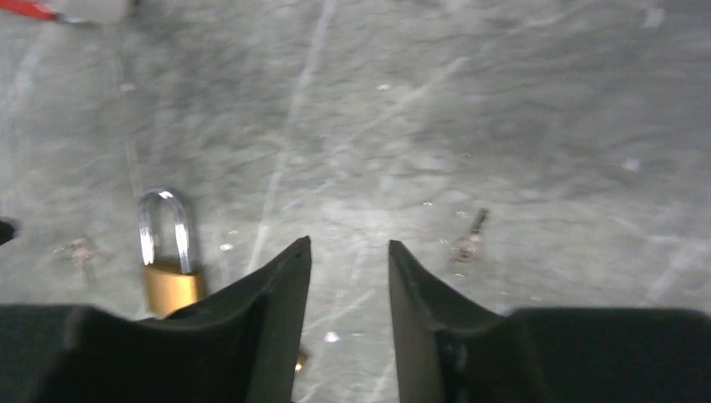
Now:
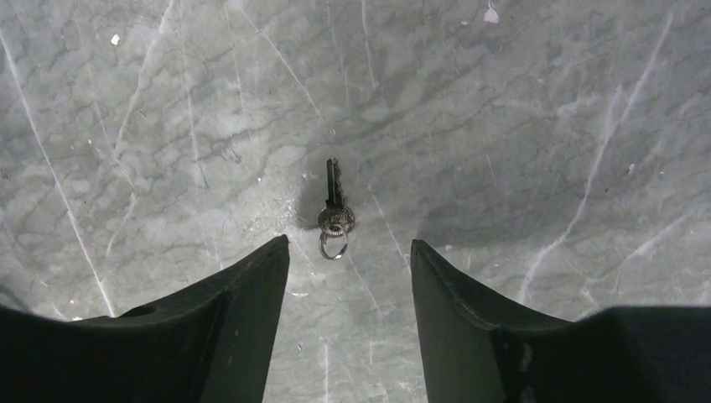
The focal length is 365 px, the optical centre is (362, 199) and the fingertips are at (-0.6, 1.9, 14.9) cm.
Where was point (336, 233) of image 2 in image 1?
[463, 259]
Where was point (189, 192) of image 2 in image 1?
[372, 192]
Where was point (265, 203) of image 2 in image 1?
[421, 220]
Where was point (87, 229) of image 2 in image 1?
[280, 188]
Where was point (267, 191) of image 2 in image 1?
[427, 213]
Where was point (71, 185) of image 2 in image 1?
[291, 157]
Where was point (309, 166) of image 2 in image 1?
[466, 209]
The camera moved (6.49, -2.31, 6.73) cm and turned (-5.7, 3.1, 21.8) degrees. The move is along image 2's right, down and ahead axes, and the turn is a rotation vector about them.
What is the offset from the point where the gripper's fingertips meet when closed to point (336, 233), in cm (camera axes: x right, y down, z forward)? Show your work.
Same point in image 1: (463, 259)
Lens distortion: small
Without the rotation = (463, 259) rotated by (5.7, -3.1, -21.8) degrees = (450, 185)
Parallax in x = 450 - 336 = 114 px
Pixels from centre = 450 - 362 = 88 px
Depth = (focal length * move right - pixels from centre * move ahead) / parallax = (365 * 6.49 - 88 * 6.73) / 114 = (2368.85 - 592.24) / 114 = 1776.61 / 114 = 15.6 cm
Right of the camera = (x - centre x) * depth / focal length = (336 - 362) * 15.6 / 365 = -1.1 cm
Down from the camera = (y - centre y) * depth / focal length = (233 - 199) * 15.6 / 365 = 1.5 cm
Offset = (right, down, depth) - fingertips = (-1.1, 1.5, 15.6) - (-0.6, 1.9, 14.9) = (-0.5, -0.4, 0.7) cm
Would closing now pinch that exact spot? maybe
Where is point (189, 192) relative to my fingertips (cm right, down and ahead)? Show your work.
Same point in image 1: (372, 192)
Lens distortion: small
Without the rotation = (372, 192) rotated by (5.7, -3.1, -21.8) degrees = (342, 157)
Parallax in x = 342 - 189 = 153 px
Pixels from centre = 342 - 362 = -20 px
Depth = (focal length * move right - pixels from centre * move ahead) / parallax = (365 * 6.49 - (-20) * 6.73) / 153 = (2368.85 - (-134.6)) / 153 = 2503.45 / 153 = 16.4 cm
Right of the camera = (x - centre x) * depth / focal length = (189 - 362) * 16.4 / 365 = -7.8 cm
Down from the camera = (y - centre y) * depth / focal length = (192 - 199) * 16.4 / 365 = -0.3 cm
Offset = (right, down, depth) - fingertips = (-7.8, -0.3, 16.4) - (-0.6, 1.9, 14.9) = (-7.2, -2.2, 1.5) cm
Would closing now pinch that exact spot? no
